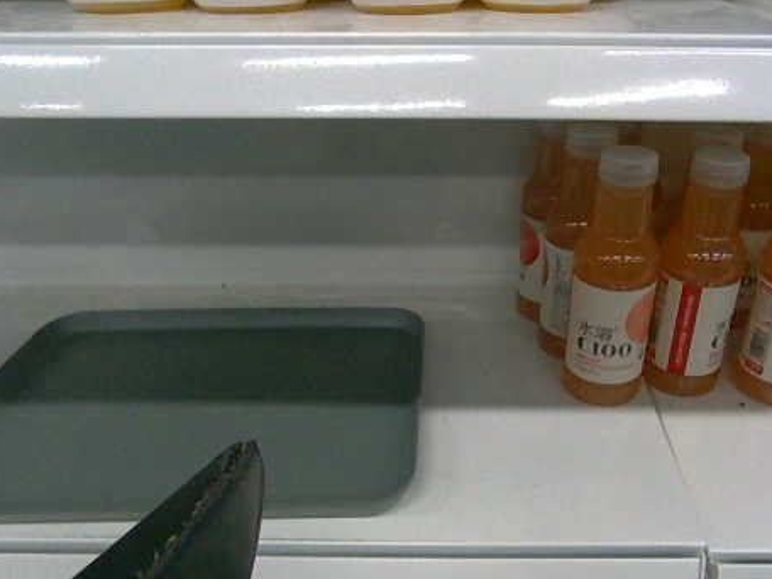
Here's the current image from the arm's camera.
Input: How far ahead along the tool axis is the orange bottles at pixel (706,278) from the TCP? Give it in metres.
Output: 0.367 metres.
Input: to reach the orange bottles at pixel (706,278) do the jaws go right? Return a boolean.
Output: True
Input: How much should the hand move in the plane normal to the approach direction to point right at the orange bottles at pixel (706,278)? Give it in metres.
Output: Right by 0.164 metres, down by 0.161 metres.
